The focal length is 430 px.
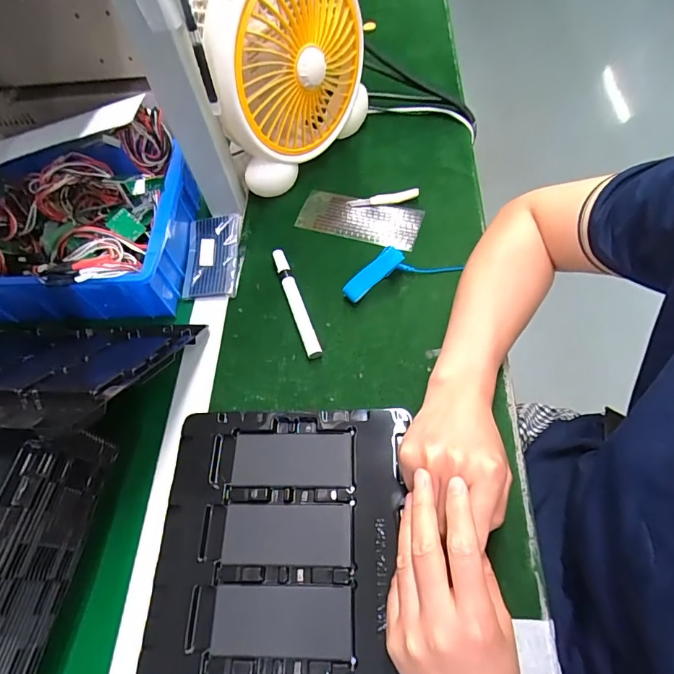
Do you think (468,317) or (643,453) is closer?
(643,453)

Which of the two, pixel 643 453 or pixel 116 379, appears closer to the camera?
pixel 643 453

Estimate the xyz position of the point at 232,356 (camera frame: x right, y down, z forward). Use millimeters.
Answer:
(-111, 20, 453)

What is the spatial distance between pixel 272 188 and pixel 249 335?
20.7 centimetres

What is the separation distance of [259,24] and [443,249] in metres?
0.30

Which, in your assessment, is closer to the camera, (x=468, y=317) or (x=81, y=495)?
(x=81, y=495)

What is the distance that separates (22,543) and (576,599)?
42.2cm

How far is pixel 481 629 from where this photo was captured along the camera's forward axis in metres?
0.25

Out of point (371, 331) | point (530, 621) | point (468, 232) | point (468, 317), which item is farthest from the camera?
point (468, 232)

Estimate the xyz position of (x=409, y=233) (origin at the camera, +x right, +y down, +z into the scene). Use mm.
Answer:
(88, -125, 513)

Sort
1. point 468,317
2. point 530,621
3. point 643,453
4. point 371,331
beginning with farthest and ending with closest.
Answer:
point 371,331 → point 468,317 → point 530,621 → point 643,453

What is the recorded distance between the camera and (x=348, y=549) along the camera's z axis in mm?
355

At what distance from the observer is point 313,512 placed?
14.62 inches

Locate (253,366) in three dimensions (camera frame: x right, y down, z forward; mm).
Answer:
(-88, 31, 448)

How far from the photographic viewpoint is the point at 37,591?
0.30m

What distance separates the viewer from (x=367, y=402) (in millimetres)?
420

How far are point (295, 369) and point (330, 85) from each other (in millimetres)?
353

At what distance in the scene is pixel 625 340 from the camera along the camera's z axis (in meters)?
0.53

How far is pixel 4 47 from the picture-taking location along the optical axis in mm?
460

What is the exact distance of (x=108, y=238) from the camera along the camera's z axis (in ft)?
1.45

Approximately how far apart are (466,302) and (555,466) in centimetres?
18.7

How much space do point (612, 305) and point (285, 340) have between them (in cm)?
40.2

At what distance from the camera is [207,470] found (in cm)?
38.9
